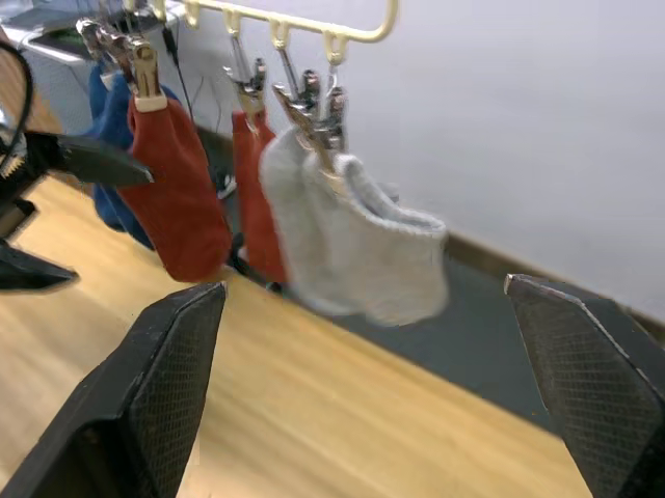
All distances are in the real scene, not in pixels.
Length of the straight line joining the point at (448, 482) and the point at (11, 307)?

43.6cm.

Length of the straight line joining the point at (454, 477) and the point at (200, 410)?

28.2cm.

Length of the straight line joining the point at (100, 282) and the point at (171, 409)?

41.0cm.

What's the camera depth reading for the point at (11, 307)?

40.1cm.

